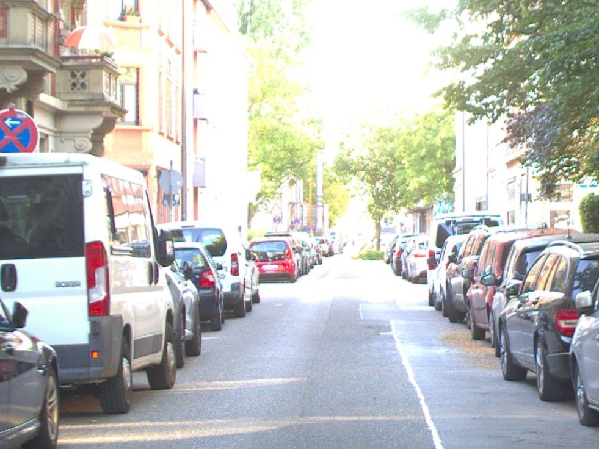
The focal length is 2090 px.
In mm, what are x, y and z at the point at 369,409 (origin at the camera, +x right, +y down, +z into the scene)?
(597, 1564, 17770)

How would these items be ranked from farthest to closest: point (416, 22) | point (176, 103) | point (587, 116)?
point (176, 103) > point (587, 116) > point (416, 22)

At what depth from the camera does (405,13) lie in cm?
4018

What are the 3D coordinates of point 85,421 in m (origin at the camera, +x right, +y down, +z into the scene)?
(-1.72, 1.58, 16.94)

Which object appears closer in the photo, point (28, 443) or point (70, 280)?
point (28, 443)

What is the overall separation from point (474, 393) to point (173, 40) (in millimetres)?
48351

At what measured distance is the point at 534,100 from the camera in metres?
37.9

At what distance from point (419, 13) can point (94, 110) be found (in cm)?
873

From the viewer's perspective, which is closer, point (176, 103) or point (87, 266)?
point (87, 266)

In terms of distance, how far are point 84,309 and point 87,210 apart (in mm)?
796

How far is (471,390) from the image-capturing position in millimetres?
20118

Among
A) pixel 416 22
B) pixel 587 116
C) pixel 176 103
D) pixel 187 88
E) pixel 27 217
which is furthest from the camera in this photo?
pixel 187 88

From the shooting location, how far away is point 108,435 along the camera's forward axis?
51.7 ft

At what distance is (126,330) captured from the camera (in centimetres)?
1695

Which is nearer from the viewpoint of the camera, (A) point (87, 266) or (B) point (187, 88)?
(A) point (87, 266)

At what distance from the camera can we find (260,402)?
18602 millimetres

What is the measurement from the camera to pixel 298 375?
22040 millimetres

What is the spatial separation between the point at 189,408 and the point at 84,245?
1994 millimetres

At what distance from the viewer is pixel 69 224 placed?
1690 centimetres

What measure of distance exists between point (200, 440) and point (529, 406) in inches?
165

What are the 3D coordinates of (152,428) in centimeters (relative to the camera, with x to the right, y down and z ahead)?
(-113, 157, 1620)

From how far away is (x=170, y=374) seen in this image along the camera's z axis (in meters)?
20.6

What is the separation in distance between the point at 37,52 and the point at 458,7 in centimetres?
926
